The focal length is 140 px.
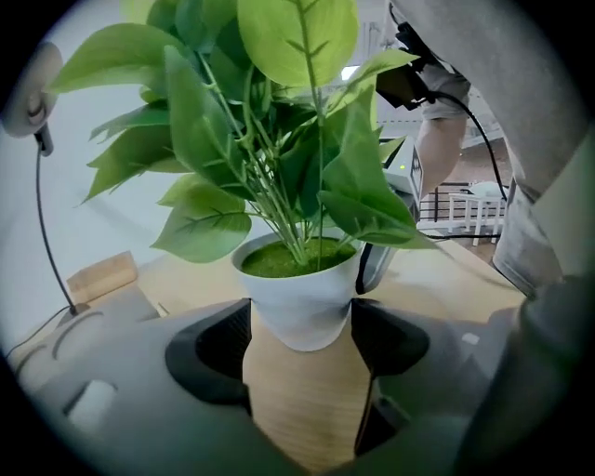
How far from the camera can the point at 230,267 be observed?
0.279 meters

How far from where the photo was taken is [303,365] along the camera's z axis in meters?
0.091

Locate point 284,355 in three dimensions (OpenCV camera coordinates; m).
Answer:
(-0.012, 0.106, 0.101)

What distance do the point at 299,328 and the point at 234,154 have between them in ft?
0.328

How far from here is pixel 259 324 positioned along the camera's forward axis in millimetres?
137

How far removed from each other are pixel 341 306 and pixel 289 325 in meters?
0.033

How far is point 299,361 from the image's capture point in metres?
0.095

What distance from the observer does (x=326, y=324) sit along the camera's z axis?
0.079 m

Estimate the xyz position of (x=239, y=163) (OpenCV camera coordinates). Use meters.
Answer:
(-0.028, -0.035, 0.059)

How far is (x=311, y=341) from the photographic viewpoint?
0.084 metres

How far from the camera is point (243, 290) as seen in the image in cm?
20.2

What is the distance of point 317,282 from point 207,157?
75mm

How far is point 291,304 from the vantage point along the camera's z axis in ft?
0.215

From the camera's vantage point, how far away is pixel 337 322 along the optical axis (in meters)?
0.084

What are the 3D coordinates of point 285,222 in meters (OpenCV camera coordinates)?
(-0.008, -0.008, 0.082)
